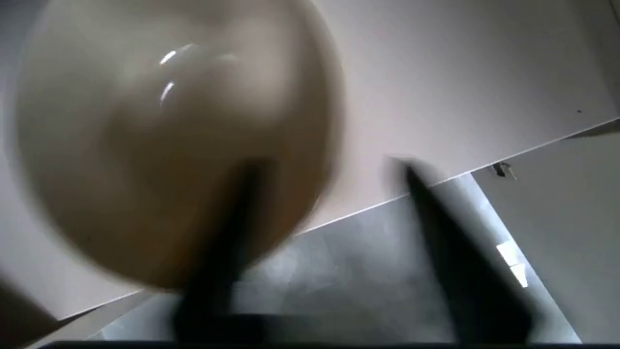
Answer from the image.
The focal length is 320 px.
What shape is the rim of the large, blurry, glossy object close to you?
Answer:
Its rim is round.
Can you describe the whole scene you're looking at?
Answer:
A glossy, light-coloured bowl is close to the camera and out of focus, over a pale flat surface with a straight edge. Two dark, blurry gripper fingers reach in from the bottom of the view. Past the edge there is a shiny grey surface with a few bright reflections.
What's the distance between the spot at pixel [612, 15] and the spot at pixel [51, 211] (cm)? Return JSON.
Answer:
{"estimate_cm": 27.8}
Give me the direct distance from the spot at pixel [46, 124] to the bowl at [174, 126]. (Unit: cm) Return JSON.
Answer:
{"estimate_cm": 5.9}
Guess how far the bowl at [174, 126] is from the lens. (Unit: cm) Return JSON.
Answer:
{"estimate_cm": 17.5}
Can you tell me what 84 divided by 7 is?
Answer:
84 divided by 7 is 12.
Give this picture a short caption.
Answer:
Blurry bowl near dark gripper fingers
